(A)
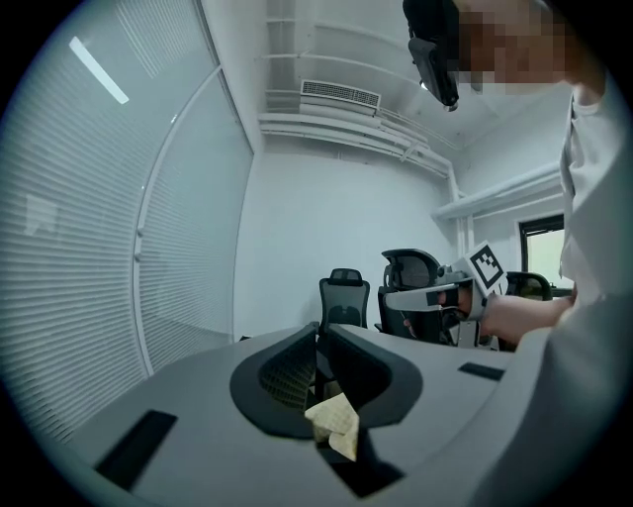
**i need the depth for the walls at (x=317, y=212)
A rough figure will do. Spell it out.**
one hundred eighty-seven centimetres

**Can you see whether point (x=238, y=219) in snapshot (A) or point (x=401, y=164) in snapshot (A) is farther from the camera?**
point (x=401, y=164) in snapshot (A)

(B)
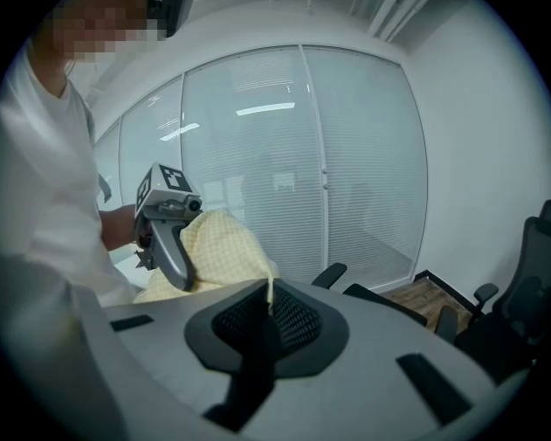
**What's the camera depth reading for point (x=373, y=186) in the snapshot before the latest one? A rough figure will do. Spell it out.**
two hundred three centimetres

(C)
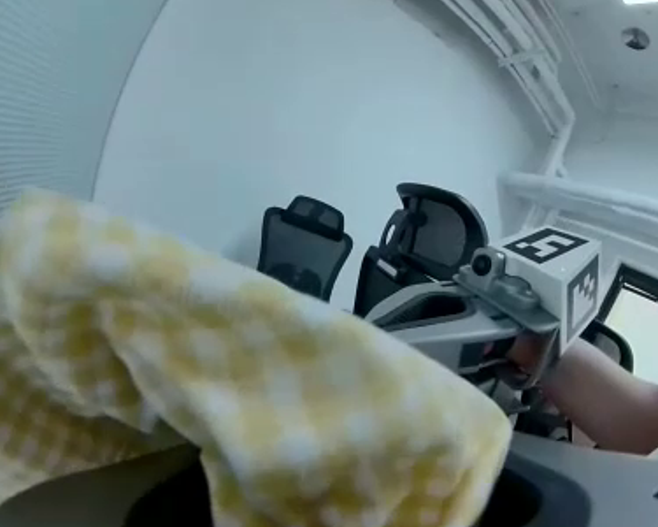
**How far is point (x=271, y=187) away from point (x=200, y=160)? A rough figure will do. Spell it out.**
forty-four centimetres

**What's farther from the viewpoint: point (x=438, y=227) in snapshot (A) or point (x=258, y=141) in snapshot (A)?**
point (x=438, y=227) in snapshot (A)

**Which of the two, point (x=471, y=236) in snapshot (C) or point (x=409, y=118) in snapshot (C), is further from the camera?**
point (x=409, y=118) in snapshot (C)

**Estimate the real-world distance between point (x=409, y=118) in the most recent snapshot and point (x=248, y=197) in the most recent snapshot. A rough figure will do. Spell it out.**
one hundred twenty-six centimetres

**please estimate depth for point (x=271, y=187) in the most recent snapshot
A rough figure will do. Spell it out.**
one hundred sixty-five centimetres

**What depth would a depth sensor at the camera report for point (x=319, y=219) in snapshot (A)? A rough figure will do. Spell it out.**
one hundred eighty-six centimetres

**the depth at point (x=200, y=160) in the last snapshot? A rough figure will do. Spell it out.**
one hundred forty-six centimetres

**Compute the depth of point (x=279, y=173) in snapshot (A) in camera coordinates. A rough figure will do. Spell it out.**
one hundred eighty-six centimetres

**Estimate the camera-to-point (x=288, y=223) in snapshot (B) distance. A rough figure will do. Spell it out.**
ninety-six centimetres

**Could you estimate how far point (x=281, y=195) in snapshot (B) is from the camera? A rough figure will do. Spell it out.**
ninety-two centimetres

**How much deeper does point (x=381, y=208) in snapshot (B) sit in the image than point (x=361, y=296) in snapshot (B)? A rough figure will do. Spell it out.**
twenty-four centimetres

